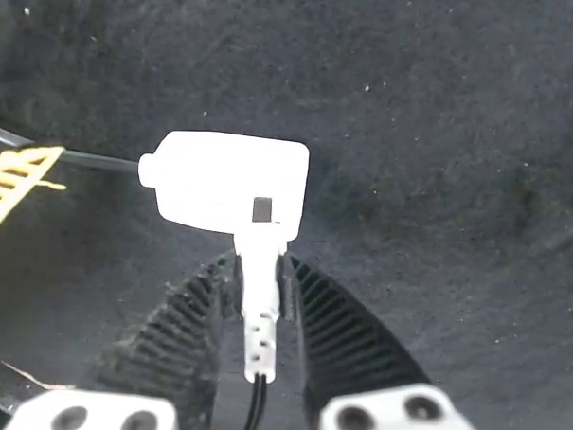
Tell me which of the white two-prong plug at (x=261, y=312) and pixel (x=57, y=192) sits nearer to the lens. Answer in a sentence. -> Looking at the white two-prong plug at (x=261, y=312) and pixel (x=57, y=192), the camera sits closer to the white two-prong plug at (x=261, y=312).
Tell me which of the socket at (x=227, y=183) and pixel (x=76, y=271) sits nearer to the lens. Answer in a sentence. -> Looking at the socket at (x=227, y=183) and pixel (x=76, y=271), the camera sits closer to the socket at (x=227, y=183).
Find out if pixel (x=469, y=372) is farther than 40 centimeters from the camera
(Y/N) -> N
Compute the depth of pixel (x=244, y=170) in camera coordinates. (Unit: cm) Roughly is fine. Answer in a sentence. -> From the viewpoint of this photo, pixel (x=244, y=170) is 14 centimeters away.
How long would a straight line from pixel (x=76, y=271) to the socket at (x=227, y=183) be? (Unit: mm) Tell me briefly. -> Straight-line distance, pixel (x=76, y=271) to the socket at (x=227, y=183): 96 millimeters.
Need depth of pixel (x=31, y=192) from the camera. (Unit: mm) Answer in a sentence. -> Seen from the camera, pixel (x=31, y=192) lies at a depth of 166 millimeters.
